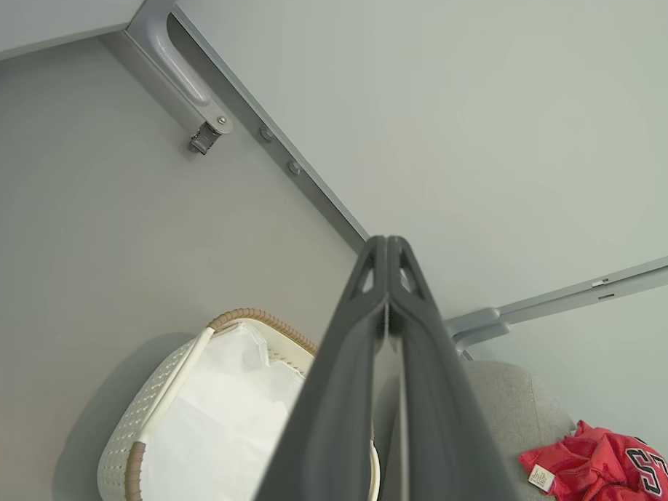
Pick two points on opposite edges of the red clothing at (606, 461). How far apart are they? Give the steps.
Real size ≈ 21.3 cm
Edge pixels: (520, 461), (664, 461)
Size in pixels = 664 - 520 = 144 px
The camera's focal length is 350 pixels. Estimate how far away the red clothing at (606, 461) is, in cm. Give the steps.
Depth = focal length × real size / size in pixels = 350 × 21.3 / 144 = 51.8 cm
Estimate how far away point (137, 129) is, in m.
0.558
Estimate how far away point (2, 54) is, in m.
0.372
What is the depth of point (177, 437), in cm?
40.0
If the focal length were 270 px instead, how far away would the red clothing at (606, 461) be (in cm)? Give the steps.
Depth = focal length × real size / size in pixels = 270 × 21.3 / 144 = 39.9 cm
